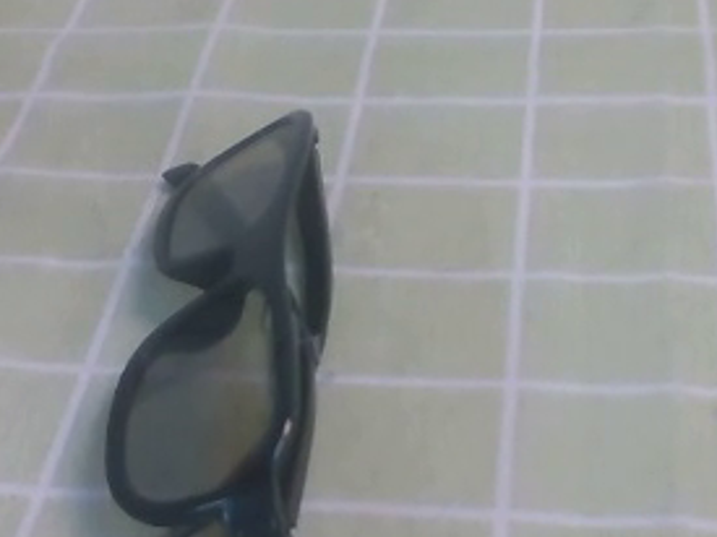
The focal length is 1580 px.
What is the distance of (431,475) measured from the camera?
0.338 metres

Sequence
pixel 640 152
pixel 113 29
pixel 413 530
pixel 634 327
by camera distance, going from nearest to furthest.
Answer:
pixel 413 530 < pixel 634 327 < pixel 640 152 < pixel 113 29

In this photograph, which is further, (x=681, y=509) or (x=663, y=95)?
(x=663, y=95)

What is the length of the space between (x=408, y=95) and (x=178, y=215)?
94 mm

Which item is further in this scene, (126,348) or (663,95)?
(663,95)

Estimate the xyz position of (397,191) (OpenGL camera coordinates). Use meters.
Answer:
(0.010, 0.020, -0.421)

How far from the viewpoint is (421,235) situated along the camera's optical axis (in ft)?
1.330

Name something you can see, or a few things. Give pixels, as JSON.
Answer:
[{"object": "glasses", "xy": [217, 394]}]

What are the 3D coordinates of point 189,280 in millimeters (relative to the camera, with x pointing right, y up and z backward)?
(-40, -3, -372)

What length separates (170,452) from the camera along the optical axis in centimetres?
33.4

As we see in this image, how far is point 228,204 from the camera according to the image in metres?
0.383

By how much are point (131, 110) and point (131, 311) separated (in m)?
0.094

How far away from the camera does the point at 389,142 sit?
44.0 centimetres

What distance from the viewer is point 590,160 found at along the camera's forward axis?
428mm

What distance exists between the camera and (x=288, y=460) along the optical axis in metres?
0.315

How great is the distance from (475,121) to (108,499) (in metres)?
0.168

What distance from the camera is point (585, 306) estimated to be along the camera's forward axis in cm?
38.0
